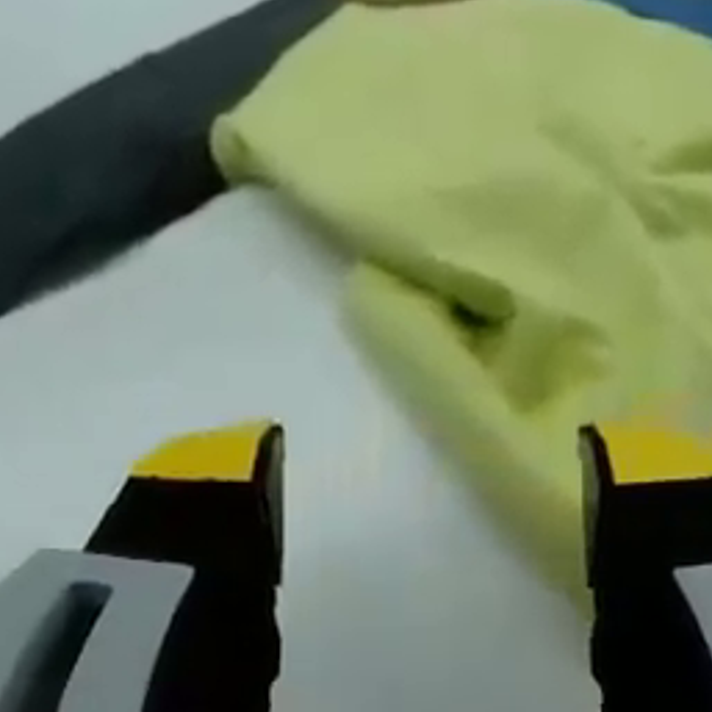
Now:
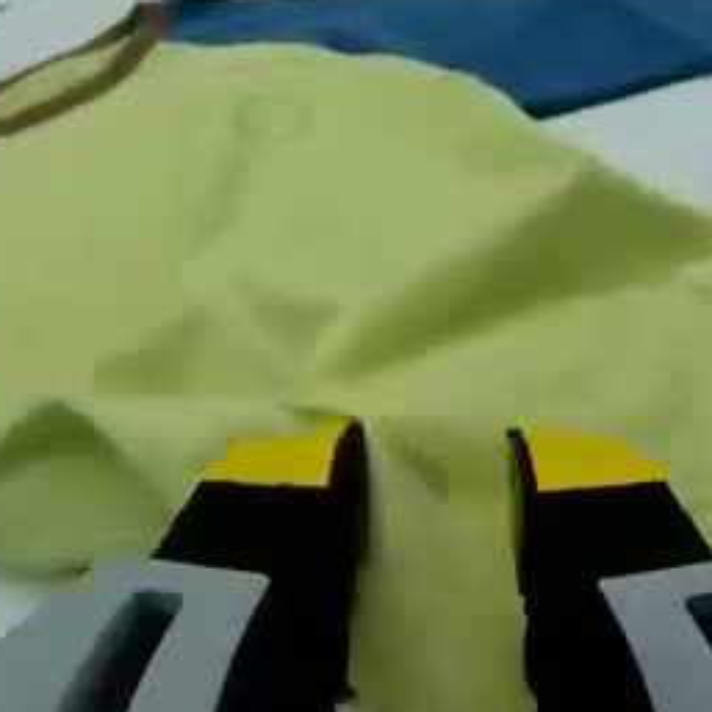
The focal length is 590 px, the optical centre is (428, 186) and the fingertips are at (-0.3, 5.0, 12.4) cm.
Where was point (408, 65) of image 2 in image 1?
[686, 32]
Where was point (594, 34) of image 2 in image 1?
out of view
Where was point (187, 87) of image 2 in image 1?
[527, 11]
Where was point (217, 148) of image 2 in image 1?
[563, 49]
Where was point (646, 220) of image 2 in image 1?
out of view
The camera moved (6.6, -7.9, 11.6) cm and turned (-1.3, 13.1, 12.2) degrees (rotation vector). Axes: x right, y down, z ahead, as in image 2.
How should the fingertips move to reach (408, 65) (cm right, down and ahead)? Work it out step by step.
Same point in image 1: (686, 32)
Lens distortion: too large to triangulate
Estimated depth ≈ 25.9 cm
Right of the camera = (x − centre x) × depth ÷ focal length = (408 − 428) × 25.9 ÷ 590 = -0.9 cm
Down from the camera = (y − centre y) × depth ÷ focal length = (65 − 186) × 25.9 ÷ 590 = -5.3 cm
Offset = (right, down, depth) − fingertips = (-0.9, -5.3, 25.9) − (-0.3, 5.0, 12.4) = (-0.6, -10.3, 13.5) cm
Between the fingers? no
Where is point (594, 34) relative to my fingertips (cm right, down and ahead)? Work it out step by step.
Same point in image 1: out of view, so can't triangulate
Estimated depth ≈ 29.9 cm
Right of the camera ≈ 8.9 cm
Down from the camera ≈ -8.1 cm
Offset = (right, down, depth) − fingertips = (8.9, -8.1, 29.9) − (-0.3, 5.0, 12.4) = (9.2, -13.1, 17.5) cm
Between the fingers? no
